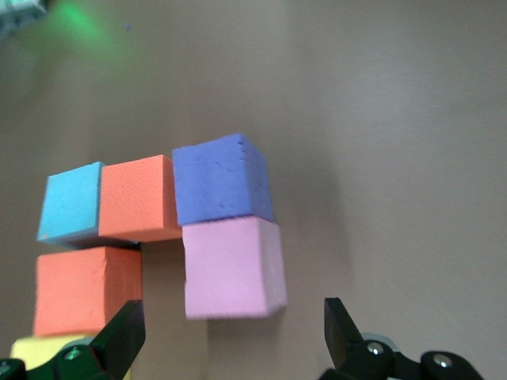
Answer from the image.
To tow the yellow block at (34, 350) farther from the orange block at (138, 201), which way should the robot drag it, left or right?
Left.

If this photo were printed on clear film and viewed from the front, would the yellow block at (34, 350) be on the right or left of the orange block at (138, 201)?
Left.

